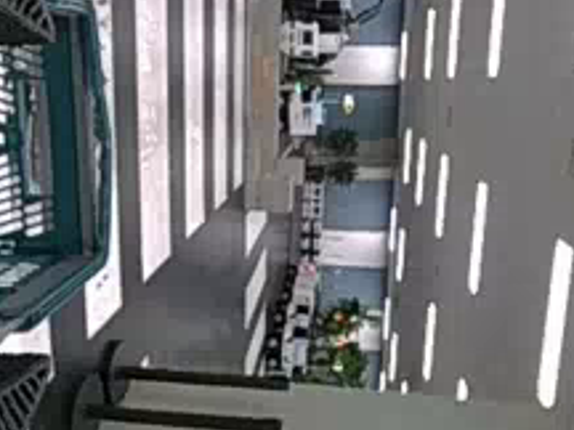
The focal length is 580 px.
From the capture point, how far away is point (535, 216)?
4.707 metres

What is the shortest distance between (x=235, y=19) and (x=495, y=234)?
10.959 ft

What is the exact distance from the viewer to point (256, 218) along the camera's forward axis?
25.097 feet

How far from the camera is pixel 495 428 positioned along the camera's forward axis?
2.855 metres

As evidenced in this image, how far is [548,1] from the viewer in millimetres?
4574

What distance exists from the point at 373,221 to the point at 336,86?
332.5 centimetres

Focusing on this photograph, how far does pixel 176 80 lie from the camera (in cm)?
371.5

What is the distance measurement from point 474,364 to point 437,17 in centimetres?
570.3

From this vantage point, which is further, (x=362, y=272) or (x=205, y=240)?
(x=362, y=272)

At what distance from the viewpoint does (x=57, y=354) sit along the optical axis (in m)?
2.265

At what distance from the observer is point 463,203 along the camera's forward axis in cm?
713.5

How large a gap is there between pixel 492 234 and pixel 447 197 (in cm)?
224.9

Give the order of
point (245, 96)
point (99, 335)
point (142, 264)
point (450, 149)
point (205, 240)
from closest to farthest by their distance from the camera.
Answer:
point (99, 335)
point (142, 264)
point (205, 240)
point (245, 96)
point (450, 149)

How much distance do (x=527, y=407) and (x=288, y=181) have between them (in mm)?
4373

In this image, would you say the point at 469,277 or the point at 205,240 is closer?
the point at 205,240

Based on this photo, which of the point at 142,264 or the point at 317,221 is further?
the point at 317,221

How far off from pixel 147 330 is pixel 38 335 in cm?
130.7

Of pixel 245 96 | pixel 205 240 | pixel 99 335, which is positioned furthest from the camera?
pixel 245 96

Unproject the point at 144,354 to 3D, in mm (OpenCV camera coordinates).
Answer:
(-837, 818, 3368)

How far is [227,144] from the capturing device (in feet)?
17.994

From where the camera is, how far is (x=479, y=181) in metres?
6.523

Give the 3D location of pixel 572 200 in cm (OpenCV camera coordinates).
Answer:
(193.6, -10.2, 398.6)

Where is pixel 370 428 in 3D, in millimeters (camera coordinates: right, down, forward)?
(399, 1031, 2819)
